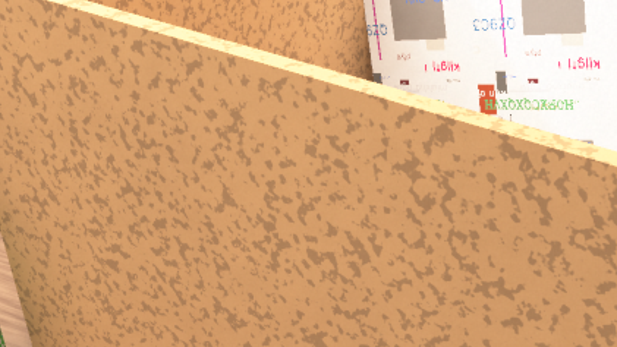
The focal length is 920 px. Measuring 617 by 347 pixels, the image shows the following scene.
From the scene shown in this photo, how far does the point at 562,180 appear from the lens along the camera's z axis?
243mm

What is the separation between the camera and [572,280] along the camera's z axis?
0.255m

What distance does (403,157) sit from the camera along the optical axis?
0.904 ft

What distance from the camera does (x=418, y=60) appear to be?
24.00 inches

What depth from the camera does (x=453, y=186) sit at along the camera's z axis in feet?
0.879

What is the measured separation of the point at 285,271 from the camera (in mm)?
335

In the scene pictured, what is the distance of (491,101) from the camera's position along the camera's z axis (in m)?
0.582
